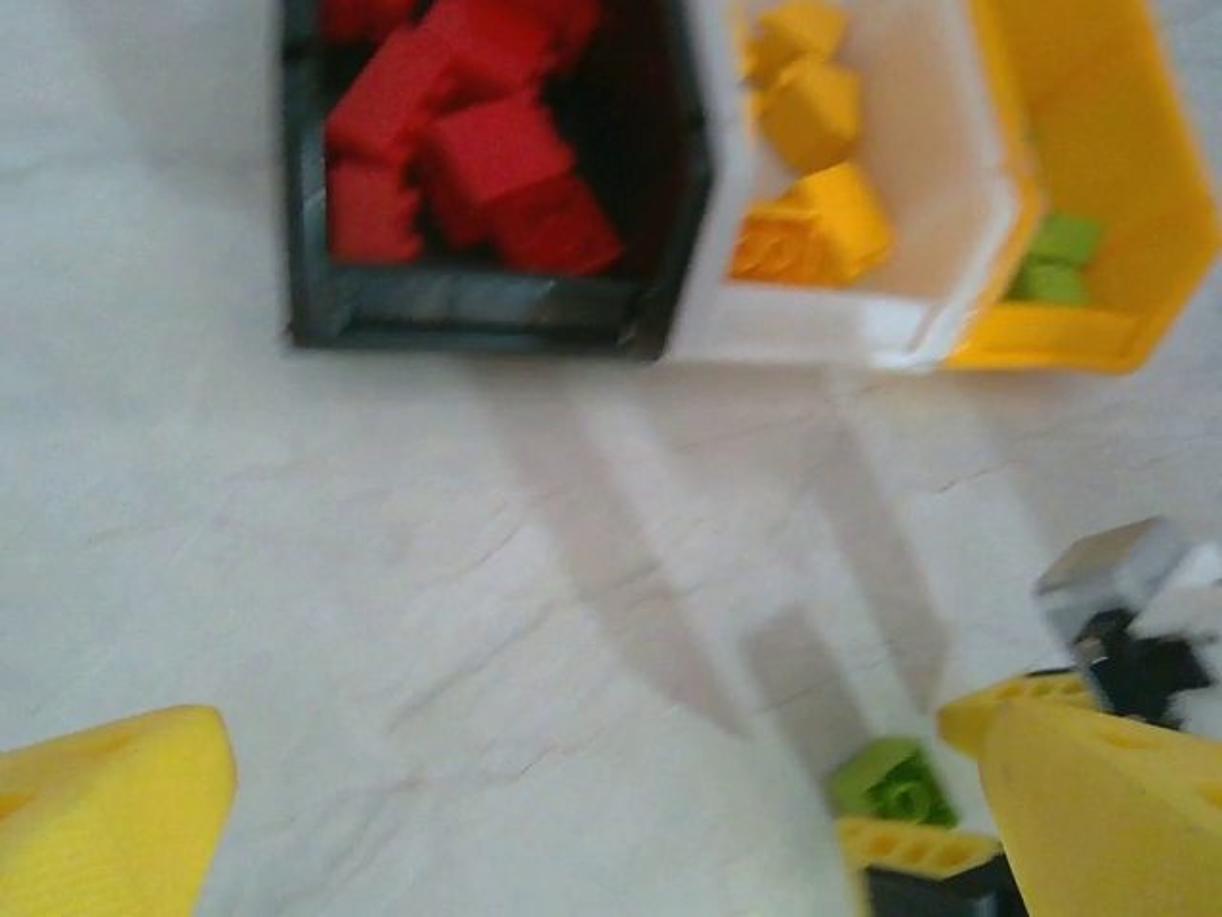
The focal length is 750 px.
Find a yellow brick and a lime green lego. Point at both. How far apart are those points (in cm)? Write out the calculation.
Yellow brick: pixel (812, 104), depth: about 30.8 cm
Lime green lego: pixel (888, 782), depth: about 25.8 cm
Gap in the image plane: about 25.9 cm
Depth gap = 30.8 - 25.8 = 5.0 cm
Distance = sqrt(gap in the image plane^2 + depth gap^2) = sqrt(25.9^2 + 5.0^2) = 26.4 cm
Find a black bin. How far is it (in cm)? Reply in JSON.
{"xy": [631, 113], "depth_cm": 25.5}
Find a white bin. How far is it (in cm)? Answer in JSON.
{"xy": [930, 153], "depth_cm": 28.8}
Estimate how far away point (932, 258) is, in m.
0.288
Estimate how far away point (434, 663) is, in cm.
23.2
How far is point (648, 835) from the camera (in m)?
0.242
